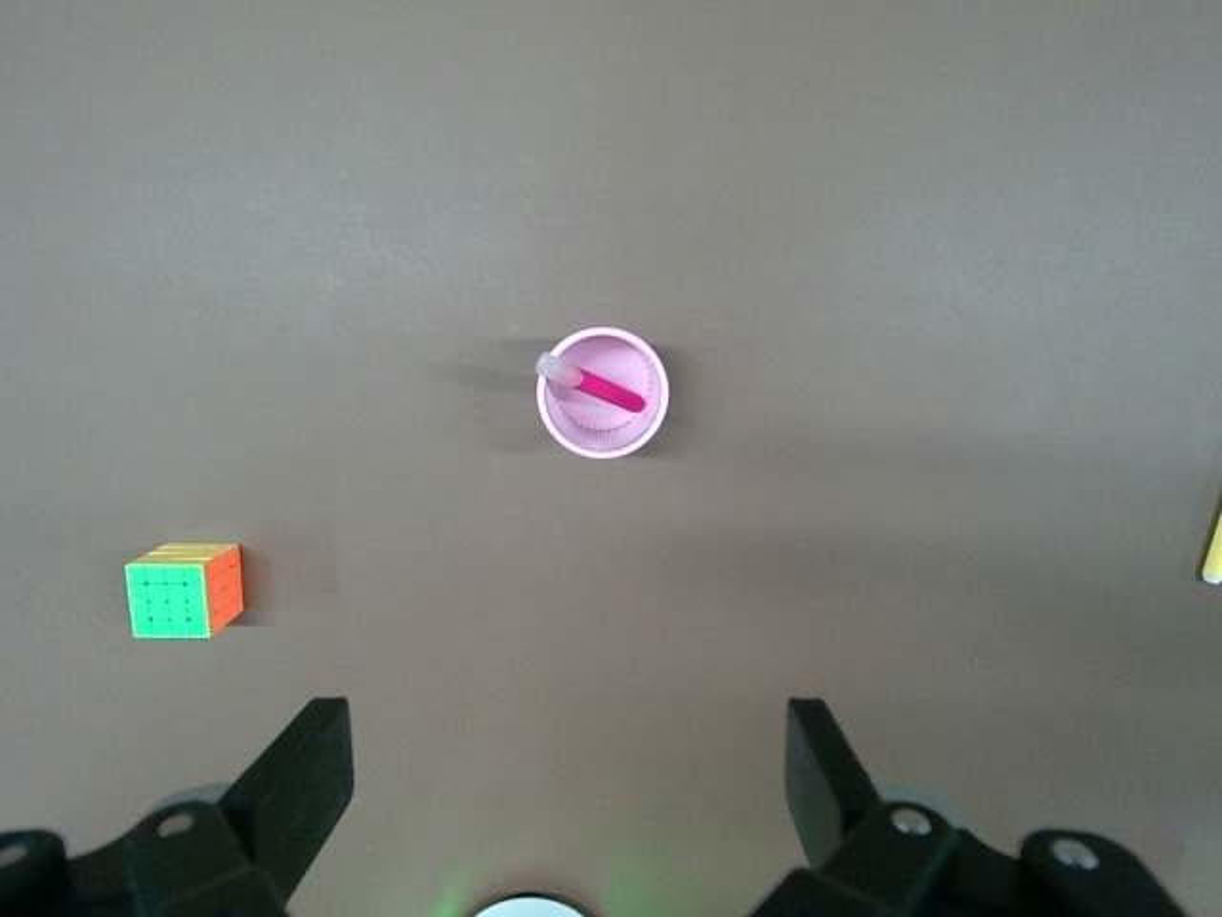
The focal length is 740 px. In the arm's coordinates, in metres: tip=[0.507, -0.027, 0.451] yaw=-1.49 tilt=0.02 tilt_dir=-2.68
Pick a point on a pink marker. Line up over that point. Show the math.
Pink marker: at (548, 367)
Where the gripper would land: (599, 481)
Offset right in the picture ≈ -0.030 m
Offset up in the picture ≈ 0.092 m
Picture right, in the arm's axes = (cos(yaw), sin(yaw)) = (cos(-1.49), sin(-1.49)) = (0.081, -0.997)
Picture up, in the arm's axes = (-sin(yaw), cos(yaw)) = (0.997, 0.081)
Move = offset right · picture right + offset up · picture up = -0.030 · (0.081, -0.997) + 0.092 · (0.997, 0.081) = (0.089, 0.037) m
New position = tip + move = (0.507, -0.027) + (0.089, 0.037) = (0.596, 0.010) m
Distance to move = √(0.089² + 0.037²) = 0.096 m
Already lined up (within 0.02 m)? 0.096 ≥ 0.02, so no
